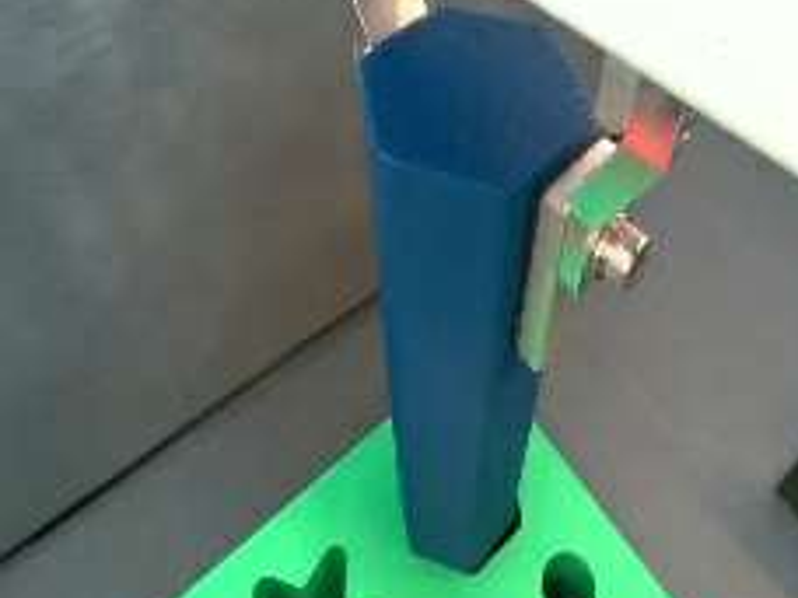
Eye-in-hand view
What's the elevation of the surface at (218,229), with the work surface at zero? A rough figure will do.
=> 56 millimeters
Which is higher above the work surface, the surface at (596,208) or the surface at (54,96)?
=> The surface at (596,208)
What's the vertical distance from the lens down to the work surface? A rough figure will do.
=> 268 millimeters
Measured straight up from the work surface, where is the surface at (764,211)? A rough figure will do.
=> 0 millimeters
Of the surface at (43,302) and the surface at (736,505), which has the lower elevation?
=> The surface at (736,505)
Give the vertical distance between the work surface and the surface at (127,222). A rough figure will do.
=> 71 millimeters
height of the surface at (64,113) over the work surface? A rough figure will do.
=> 105 millimeters
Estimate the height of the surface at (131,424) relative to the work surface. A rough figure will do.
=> 17 millimeters
